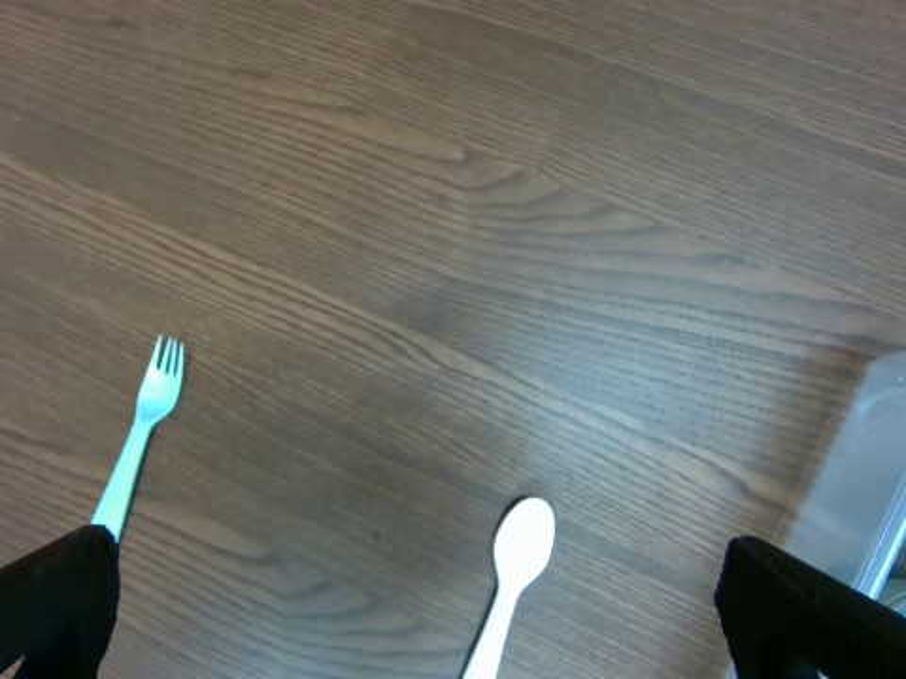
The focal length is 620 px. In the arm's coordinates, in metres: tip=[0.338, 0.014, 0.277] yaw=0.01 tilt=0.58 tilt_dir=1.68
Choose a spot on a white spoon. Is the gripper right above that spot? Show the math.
White spoon: pixel (525, 534)
Spot straight below the gripper: (451, 451)
Error right in the picture ≈ 0.045 m
Error up in the picture ≈ -0.047 m
Picture right, in the arm's axes = (cos(yaw), sin(yaw)) = (cos(0.01), sin(0.01)) = (1.000, 0.010)
Picture up, in the arm's axes = (-sin(yaw), cos(yaw)) = (-0.010, 1.000)
Move = error right * picture right + error up * picture up = 0.045 * (1.000, 0.010) + (-0.047) * (-0.010, 1.000) = (0.045, -0.047) m
Goal = tip + move = (0.338, 0.014) + (0.045, -0.047) = (0.383, -0.033) m
Distance to move = sqrt(0.045^2 + (-0.047)^2) = 0.065 m
Lined up (within 0.02 m)? 0.065 >= 0.02, so no
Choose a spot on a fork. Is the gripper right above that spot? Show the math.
Fork: pixel (165, 374)
Spot straight below the gripper: (451, 451)
Error right in the picture ≈ -0.183 m
Error up in the picture ≈ 0.046 m
Picture right, in the arm's axes = (cos(yaw), sin(yaw)) = (cos(0.01), sin(0.01)) = (1.000, 0.010)
Picture up, in the arm's axes = (-sin(yaw), cos(yaw)) = (-0.010, 1.000)
Move = error right * picture right + error up * picture up = -0.183 * (1.000, 0.010) + 0.046 * (-0.010, 1.000) = (-0.183, 0.044) m
Goal = tip + move = (0.338, 0.014) + (-0.183, 0.044) = (0.155, 0.058) m
Distance to move = sqrt((-0.183)^2 + 0.044^2) = 0.188 m
Lined up (within 0.02 m)? 0.188 >= 0.02, so no
